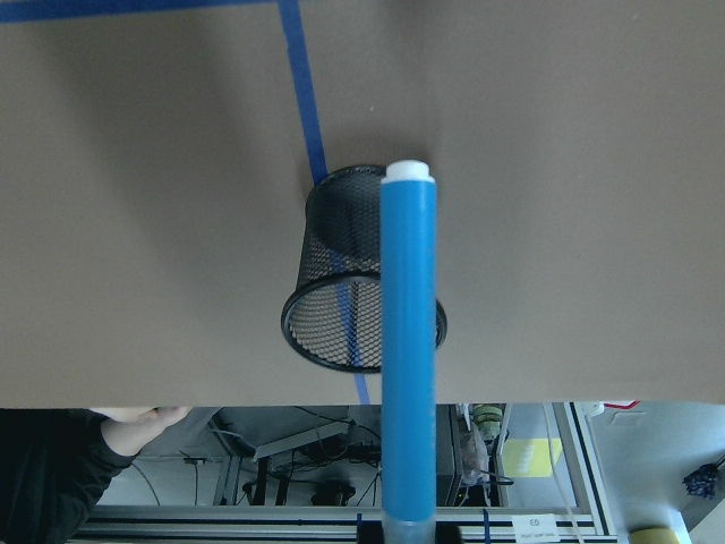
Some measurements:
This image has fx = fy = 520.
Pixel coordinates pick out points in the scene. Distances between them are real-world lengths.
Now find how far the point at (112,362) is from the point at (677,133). 49.3 centimeters
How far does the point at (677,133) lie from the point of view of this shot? 29.9 centimeters
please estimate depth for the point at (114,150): 32.4 centimeters
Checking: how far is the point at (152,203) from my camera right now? 35.5 centimeters
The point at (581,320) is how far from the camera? 42.7 centimeters
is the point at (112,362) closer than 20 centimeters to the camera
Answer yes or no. No
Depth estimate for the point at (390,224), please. 13.0 centimeters
